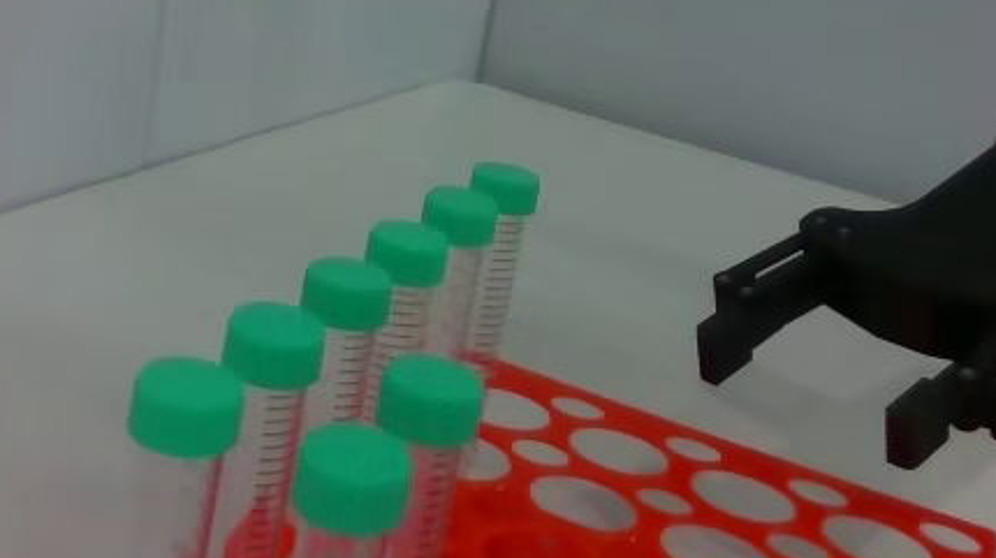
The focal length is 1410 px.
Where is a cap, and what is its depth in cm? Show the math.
Location: (353, 473)
Edges: (296, 469), (408, 489)
Size in the image = sqrt((408 - 296)^2 + (489 - 469)^2) = 114 px
True size ≈ 2.0 cm
Depth = focal length * true size / size in the image = 1410 * 2.0 / 114 = 24.7 cm
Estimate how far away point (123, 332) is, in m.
0.546
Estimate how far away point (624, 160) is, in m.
0.889
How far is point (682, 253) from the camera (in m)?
0.742
